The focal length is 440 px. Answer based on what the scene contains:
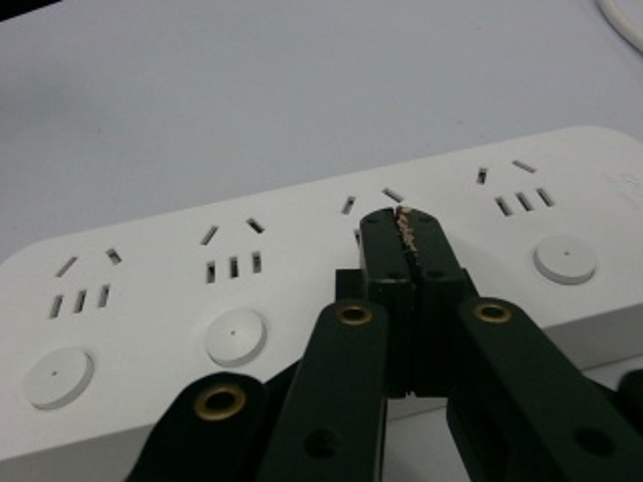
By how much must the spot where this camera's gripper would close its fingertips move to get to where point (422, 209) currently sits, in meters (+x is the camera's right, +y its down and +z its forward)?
(0.011, -0.015, 0.013)

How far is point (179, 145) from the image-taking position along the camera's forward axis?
228mm

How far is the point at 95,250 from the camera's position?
0.13 metres

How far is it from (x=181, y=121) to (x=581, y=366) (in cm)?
22.2

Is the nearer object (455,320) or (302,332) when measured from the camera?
(455,320)

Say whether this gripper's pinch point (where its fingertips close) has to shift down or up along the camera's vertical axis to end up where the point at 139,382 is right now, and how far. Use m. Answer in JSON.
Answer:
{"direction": "down", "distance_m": 0.025}

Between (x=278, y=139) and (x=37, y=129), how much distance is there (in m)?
0.15

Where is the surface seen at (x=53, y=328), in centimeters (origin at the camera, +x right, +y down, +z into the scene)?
(-6.8, 2.2, 11.6)

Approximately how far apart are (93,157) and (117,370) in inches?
6.37

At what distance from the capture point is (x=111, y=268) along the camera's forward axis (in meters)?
0.13

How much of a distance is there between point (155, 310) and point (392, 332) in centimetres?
6.6

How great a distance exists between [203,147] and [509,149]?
14.8 cm

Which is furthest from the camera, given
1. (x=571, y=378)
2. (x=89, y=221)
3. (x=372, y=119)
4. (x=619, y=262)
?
(x=372, y=119)

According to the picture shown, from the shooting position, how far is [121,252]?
0.13 metres

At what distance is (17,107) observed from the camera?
288mm

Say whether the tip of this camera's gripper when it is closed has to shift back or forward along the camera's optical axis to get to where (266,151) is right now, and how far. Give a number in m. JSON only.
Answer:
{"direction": "forward", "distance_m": 0.101}

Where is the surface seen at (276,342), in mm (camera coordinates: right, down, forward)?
(-10, 23, 102)

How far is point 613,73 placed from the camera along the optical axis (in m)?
0.22

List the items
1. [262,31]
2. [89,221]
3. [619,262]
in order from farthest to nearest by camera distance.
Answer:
[262,31]
[89,221]
[619,262]

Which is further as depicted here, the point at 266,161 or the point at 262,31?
the point at 262,31

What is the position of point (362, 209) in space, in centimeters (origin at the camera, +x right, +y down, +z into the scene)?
(1.2, -0.9, 12.8)

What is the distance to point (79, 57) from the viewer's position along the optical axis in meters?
0.34

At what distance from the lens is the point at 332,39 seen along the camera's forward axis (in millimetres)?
300

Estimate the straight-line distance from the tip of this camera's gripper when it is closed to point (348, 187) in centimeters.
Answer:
3.5

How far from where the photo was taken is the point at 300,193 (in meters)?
0.14

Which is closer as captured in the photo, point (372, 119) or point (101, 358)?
point (101, 358)

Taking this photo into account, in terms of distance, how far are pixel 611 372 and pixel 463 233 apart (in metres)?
0.05
